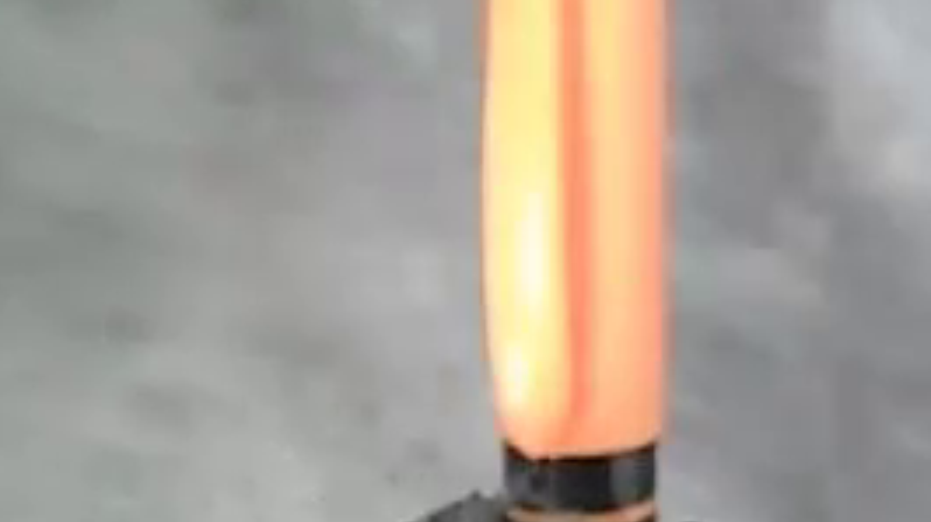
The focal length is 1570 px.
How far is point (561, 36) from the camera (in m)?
0.10
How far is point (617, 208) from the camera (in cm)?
10.8
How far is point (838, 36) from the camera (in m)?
0.13
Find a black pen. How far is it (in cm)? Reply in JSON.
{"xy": [579, 131], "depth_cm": 10.6}
